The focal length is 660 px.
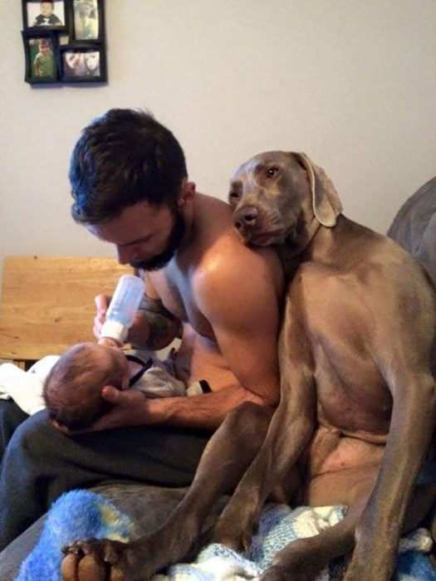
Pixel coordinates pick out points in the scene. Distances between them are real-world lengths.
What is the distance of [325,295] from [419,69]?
121cm

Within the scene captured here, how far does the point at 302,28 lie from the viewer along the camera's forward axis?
232cm

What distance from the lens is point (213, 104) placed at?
2.43 m

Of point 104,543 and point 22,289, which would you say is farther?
point 22,289

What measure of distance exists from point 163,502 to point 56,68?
5.85ft

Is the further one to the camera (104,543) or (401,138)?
(401,138)

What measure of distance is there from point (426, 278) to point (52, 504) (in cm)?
90

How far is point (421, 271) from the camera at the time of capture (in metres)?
1.41

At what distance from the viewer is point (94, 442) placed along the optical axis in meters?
1.45

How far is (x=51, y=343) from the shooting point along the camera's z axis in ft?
8.18

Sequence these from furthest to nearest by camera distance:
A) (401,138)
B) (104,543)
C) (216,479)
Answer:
1. (401,138)
2. (216,479)
3. (104,543)

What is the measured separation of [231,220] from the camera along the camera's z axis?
5.09 feet

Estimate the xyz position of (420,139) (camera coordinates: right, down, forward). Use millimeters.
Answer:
(697, -521, 2279)

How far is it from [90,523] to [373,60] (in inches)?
71.5

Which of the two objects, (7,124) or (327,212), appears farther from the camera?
(7,124)

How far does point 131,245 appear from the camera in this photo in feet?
4.92

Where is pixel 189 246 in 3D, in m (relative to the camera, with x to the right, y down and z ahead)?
(-0.07, -0.10, 1.55)

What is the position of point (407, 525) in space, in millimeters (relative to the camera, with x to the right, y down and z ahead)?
(354, 440, 1238)

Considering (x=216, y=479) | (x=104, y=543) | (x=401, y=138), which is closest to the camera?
(x=104, y=543)

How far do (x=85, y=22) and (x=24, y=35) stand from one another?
0.82 ft

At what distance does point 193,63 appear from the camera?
7.95 feet

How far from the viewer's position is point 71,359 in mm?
1471

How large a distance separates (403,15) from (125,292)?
139 cm
